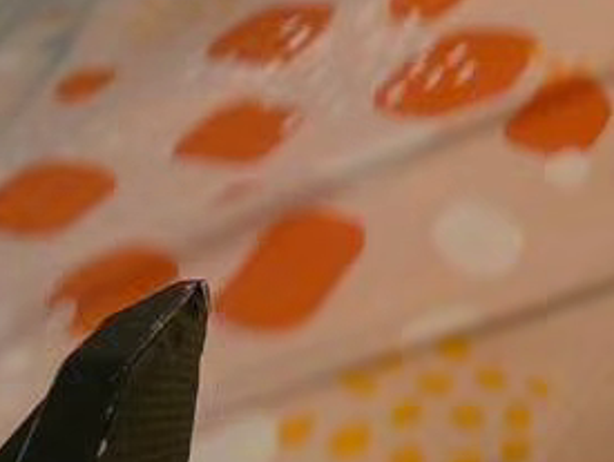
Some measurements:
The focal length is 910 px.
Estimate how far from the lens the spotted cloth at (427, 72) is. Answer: 24.5 cm
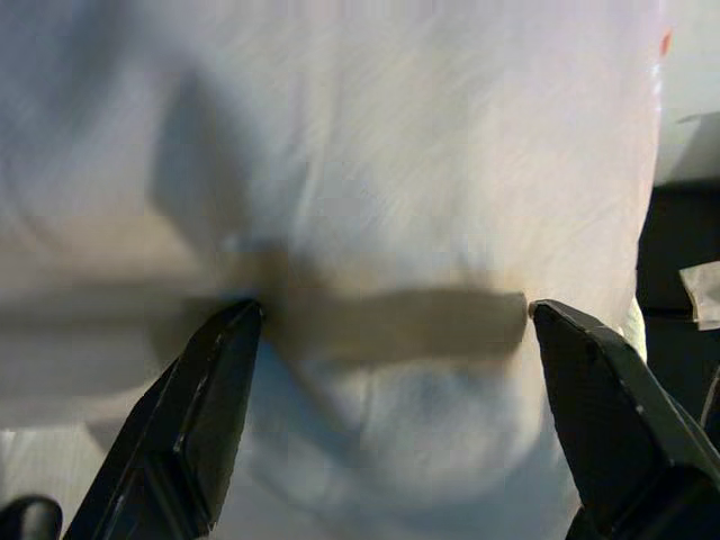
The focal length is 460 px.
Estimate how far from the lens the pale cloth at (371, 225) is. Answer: 9.1 cm
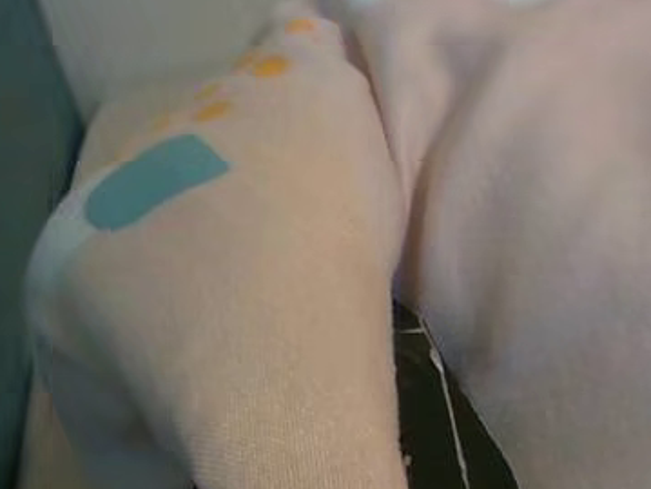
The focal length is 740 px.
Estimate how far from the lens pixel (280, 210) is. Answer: 8.0 cm
